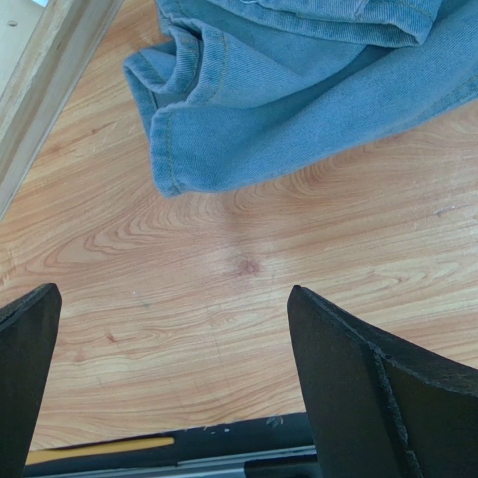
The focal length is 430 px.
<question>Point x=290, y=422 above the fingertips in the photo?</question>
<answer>no</answer>
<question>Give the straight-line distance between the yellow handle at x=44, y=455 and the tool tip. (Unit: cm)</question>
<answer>34.7 centimeters</answer>
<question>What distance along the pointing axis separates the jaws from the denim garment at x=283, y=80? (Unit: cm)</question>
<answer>14.6 centimeters</answer>
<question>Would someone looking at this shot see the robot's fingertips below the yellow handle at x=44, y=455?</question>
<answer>no</answer>
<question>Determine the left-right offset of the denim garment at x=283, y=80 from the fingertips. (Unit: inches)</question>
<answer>2.4 inches to the right</answer>
